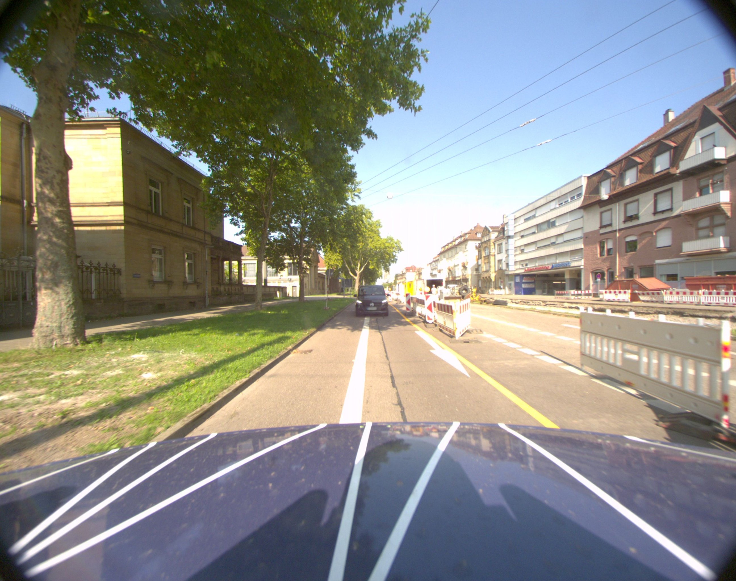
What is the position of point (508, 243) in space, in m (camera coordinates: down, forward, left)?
(-10.19, 52.47, -28.27)

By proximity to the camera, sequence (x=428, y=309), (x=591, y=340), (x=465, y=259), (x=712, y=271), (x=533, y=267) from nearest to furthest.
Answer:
(x=591, y=340) → (x=428, y=309) → (x=712, y=271) → (x=533, y=267) → (x=465, y=259)

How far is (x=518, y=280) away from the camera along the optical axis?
4938 centimetres

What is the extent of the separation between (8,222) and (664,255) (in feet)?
153

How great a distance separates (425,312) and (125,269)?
14596 millimetres

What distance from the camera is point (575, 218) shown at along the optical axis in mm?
35483

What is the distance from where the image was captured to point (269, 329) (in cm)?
1015

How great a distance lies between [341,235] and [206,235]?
11180 mm

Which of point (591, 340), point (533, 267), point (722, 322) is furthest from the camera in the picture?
point (533, 267)

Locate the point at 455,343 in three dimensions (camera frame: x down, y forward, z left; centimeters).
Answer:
(136, 703, -234)

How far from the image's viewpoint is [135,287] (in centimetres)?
1325

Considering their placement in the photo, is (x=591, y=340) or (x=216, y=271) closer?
(x=591, y=340)

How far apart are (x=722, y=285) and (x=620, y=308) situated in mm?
7447

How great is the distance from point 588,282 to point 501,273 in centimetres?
2248

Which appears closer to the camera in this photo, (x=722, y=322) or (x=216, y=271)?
(x=722, y=322)

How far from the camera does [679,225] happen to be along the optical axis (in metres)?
23.5

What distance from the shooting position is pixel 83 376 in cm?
448

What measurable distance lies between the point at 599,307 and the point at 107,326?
1116 inches

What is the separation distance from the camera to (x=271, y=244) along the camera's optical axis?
27.5 m

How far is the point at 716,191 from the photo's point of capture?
21075mm

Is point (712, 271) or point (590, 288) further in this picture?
point (590, 288)

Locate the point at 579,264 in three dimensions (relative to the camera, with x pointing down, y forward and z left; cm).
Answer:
(-392, 3479, -2828)

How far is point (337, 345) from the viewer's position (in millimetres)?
8131
